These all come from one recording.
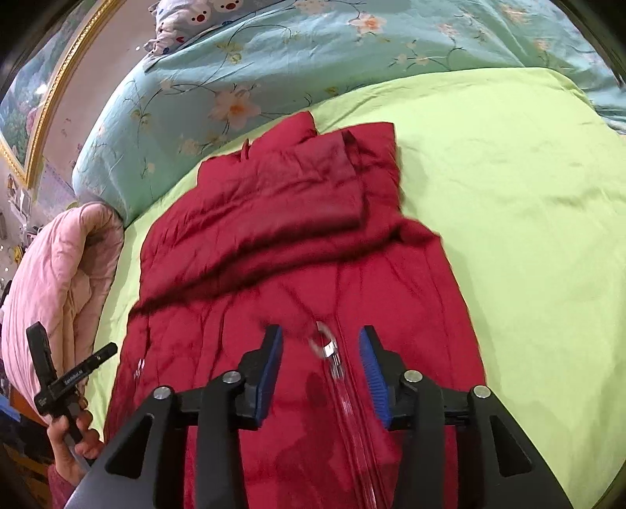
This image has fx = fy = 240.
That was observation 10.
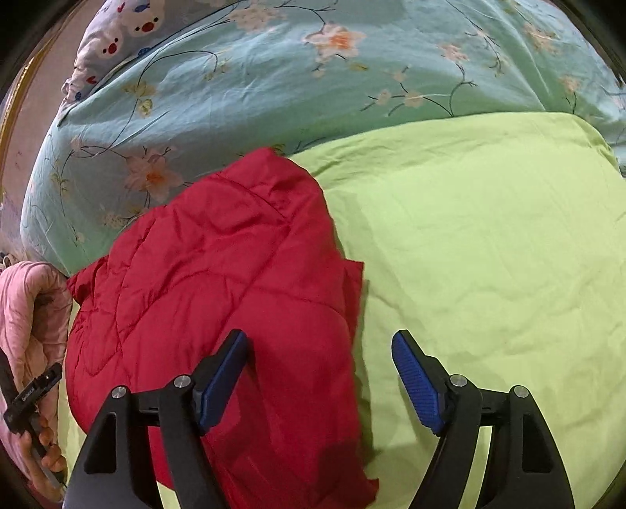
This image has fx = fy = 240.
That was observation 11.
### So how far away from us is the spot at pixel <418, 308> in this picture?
About 6.8 inches

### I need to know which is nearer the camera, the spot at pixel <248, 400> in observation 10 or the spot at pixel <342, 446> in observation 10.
The spot at pixel <248, 400> in observation 10

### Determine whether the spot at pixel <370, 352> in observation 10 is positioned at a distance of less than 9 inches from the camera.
Yes

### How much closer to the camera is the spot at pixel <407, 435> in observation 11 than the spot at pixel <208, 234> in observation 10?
5.2 inches

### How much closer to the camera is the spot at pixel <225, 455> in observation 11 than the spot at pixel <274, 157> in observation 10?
6.5 inches

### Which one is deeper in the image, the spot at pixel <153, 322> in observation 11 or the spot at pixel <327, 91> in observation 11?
The spot at pixel <327, 91> in observation 11

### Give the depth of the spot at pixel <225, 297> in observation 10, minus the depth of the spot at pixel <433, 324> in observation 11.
3.9 inches

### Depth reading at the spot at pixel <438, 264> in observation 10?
About 6.2 inches

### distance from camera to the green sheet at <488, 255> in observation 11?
About 6.6 inches

